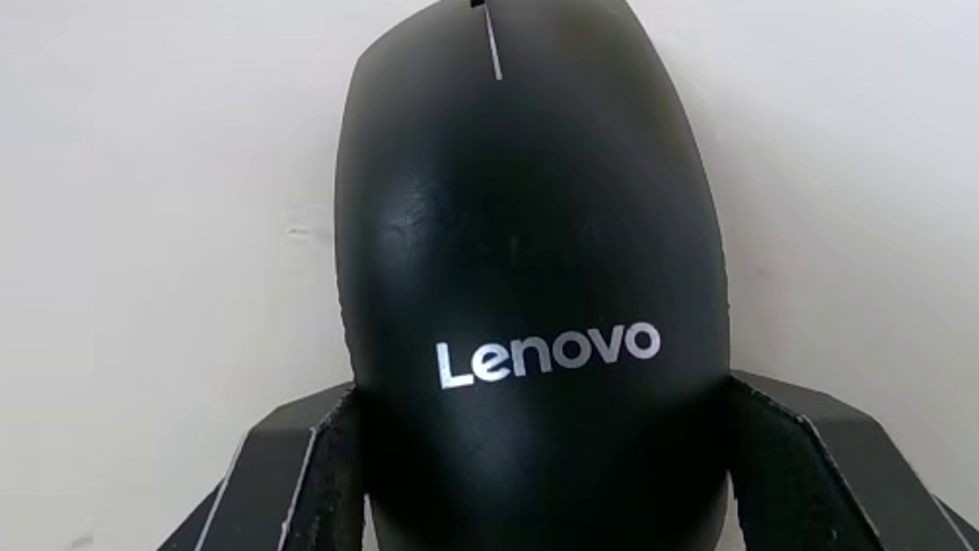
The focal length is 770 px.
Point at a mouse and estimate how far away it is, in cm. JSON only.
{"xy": [530, 238], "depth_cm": 9.0}
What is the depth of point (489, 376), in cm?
8.6
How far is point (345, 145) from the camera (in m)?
0.12
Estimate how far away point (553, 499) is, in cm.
8.4
